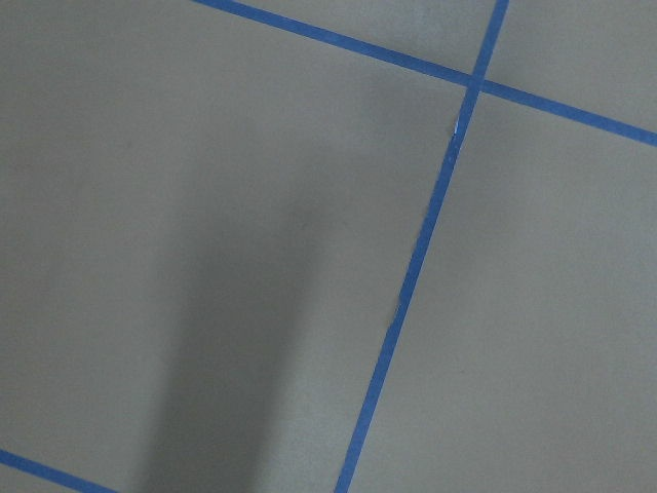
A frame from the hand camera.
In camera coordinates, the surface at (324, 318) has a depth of 0.37 meters.
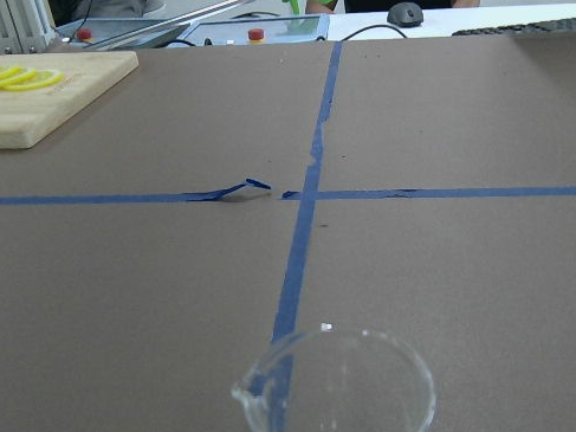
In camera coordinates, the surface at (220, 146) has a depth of 0.44 meters.
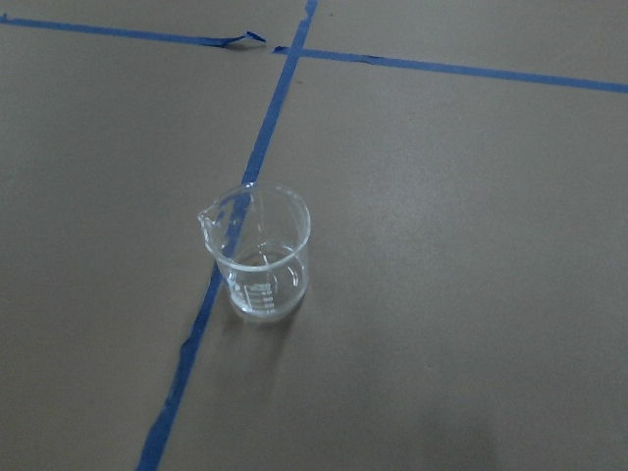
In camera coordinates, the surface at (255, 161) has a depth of 0.31 meters.
